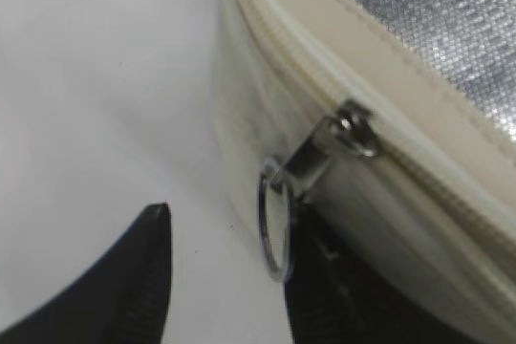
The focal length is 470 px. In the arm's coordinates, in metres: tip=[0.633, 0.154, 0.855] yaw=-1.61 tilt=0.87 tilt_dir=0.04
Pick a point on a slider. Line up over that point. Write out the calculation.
Slider: at (354, 131)
Going straight down, the gripper lands at: (244, 287)
Error right in the image ≈ 0.027 m
Error up in the image ≈ 0.008 m
Image right, in the arm's axes = (cos(yaw), sin(yaw)) = (cos(-1.61), sin(-1.61)) = (-0.039, -0.999)
Image up, in the arm's axes = (-sin(yaw), cos(yaw)) = (0.999, -0.039)
Move = error right * image right + error up * image up = 0.027 * (-0.039, -0.999) + 0.008 * (0.999, -0.039) = (0.007, -0.027) m
Target = tip + move = (0.633, 0.154) + (0.007, -0.027) = (0.640, 0.127) m
Length of the move = sqrt(0.007^2 + (-0.027)^2) = 0.028 m
Lined up to begin with (within 0.02 m)? 0.028 >= 0.02, so no
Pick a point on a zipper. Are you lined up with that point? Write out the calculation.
Zipper: at (294, 53)
Going straight down, the gripper lands at: (244, 287)
Error right in the image ≈ 0.017 m
Error up in the image ≈ 0.026 m
Image right, in the arm's axes = (cos(yaw), sin(yaw)) = (cos(-1.61), sin(-1.61)) = (-0.039, -0.999)
Image up, in the arm's axes = (-sin(yaw), cos(yaw)) = (0.999, -0.039)
Move = error right * image right + error up * image up = 0.017 * (-0.039, -0.999) + 0.026 * (0.999, -0.039) = (0.025, -0.018) m
Target = tip + move = (0.633, 0.154) + (0.025, -0.018) = (0.658, 0.136) m
Length of the move = sqrt(0.025^2 + (-0.018)^2) = 0.031 m
Lined up (within 0.02 m)? 0.031 >= 0.02, so no
